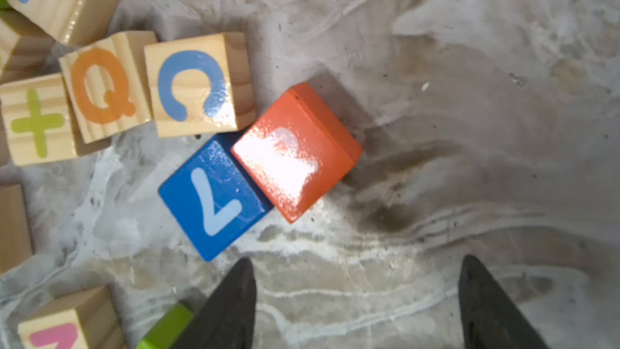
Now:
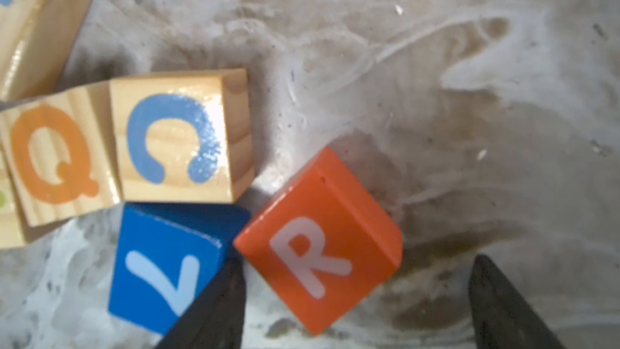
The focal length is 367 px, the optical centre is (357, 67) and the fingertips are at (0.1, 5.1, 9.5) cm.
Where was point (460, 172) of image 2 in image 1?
[408, 101]
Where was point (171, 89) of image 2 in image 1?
[189, 47]
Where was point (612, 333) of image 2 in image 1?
[532, 233]
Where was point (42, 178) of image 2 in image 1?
[93, 103]
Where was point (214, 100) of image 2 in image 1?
[221, 54]
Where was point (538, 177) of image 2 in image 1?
[469, 104]
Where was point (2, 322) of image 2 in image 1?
[55, 232]
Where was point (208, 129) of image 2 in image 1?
[217, 76]
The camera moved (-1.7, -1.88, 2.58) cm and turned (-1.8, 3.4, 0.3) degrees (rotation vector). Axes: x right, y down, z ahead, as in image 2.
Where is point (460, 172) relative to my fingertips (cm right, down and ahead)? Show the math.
In image 1: (408, 101)
Lens distortion: small
Corrected for the turn = (408, 101) rotated by (1.8, -3.4, -0.3) degrees = (386, 89)
Parallax in y = 89 - 172 = -83 px
Pixels from centre = 89 - 67 = 22 px
Depth = (focal length * move down - pixels from centre * move ahead) / parallax = (367 * (-1.88) - 22 * 2.58) / (-83) = (-689.96 - 56.76) / (-83) = -746.72 / (-83) = 9.0 cm
Right of the camera: about 2.5 cm
Down from the camera: about 2.4 cm
Offset = (right, down, depth) - fingertips = (2.5, 2.4, 9.0) - (0.1, 5.1, 9.5) = (2.4, -2.7, -0.5) cm
Would closing now pinch that exact spot? no
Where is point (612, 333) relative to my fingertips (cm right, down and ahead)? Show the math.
In image 1: (532, 233)
Lens distortion: small
Corrected for the turn = (532, 233) rotated by (1.8, -3.4, -0.3) degrees = (505, 214)
Parallax in y = 214 - 333 = -119 px
Pixels from centre = 214 - 67 = 147 px
Depth = (focal length * move down - pixels from centre * move ahead) / parallax = (367 * (-1.88) - 147 * 2.58) / (-119) = (-689.96 - 379.26) / (-119) = -1069.22 / (-119) = 9.0 cm
Right of the camera: about 6.3 cm
Down from the camera: about 6.1 cm
Offset = (right, down, depth) - fingertips = (6.3, 6.1, 9.0) - (0.1, 5.1, 9.5) = (6.2, 1.0, -0.5) cm
Would closing now pinch that exact spot? no
